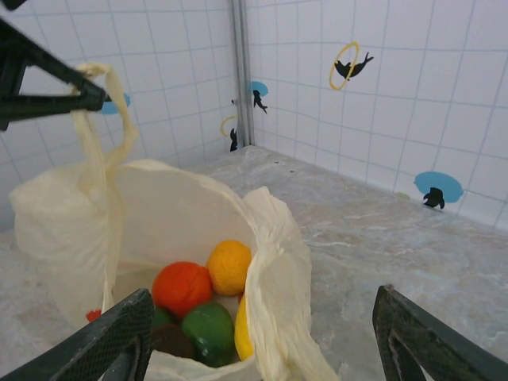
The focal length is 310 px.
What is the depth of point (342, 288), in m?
0.431
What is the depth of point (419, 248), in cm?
49.3
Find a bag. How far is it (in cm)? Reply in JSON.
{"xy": [101, 221], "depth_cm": 26.9}
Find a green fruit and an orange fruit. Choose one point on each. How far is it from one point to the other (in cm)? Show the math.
Green fruit: pixel (209, 325), depth ≈ 32.4 cm
Orange fruit: pixel (230, 258), depth ≈ 39.0 cm
Gap across the image ≈ 5.9 cm
Depth gap = 39.0 - 32.4 = 6.6 cm
Total distance = √(gap across the image² + depth gap²) = √(5.9² + 6.6²) = 8.9 cm
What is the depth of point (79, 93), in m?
0.241
